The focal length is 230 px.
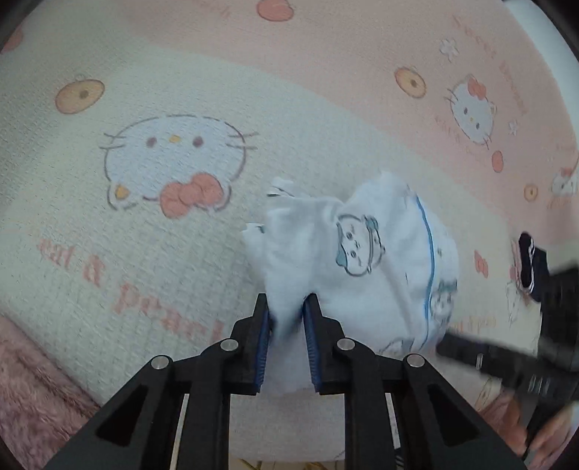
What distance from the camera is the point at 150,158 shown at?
145 millimetres

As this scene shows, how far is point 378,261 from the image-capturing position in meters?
0.125

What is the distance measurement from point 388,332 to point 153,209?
16.6 centimetres

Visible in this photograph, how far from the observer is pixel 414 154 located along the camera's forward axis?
0.269 m

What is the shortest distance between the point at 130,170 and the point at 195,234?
0.246 feet

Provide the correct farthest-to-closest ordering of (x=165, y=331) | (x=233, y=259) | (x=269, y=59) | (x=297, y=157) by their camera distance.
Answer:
(x=269, y=59)
(x=297, y=157)
(x=233, y=259)
(x=165, y=331)

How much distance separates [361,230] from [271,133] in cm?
12.3

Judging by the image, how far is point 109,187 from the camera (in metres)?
0.127

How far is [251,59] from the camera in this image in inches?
8.74

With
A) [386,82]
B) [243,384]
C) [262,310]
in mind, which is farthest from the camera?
[386,82]

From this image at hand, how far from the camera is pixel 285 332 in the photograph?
10.5cm

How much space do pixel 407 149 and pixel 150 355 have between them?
348 millimetres

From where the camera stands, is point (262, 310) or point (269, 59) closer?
point (262, 310)

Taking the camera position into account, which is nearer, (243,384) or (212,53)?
(243,384)

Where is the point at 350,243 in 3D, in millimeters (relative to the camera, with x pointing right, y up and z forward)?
(33, -4, 122)

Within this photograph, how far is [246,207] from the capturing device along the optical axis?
0.159 meters

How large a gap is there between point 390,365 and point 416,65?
1.442ft

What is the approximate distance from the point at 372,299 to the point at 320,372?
68mm

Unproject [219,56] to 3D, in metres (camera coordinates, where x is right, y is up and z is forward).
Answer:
(-0.083, 0.217, 0.207)

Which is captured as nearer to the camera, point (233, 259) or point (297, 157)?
point (233, 259)

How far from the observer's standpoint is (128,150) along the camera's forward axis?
139mm

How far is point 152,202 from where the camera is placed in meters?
0.136

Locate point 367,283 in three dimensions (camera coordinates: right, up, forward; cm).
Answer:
(4.3, -2.7, 12.1)
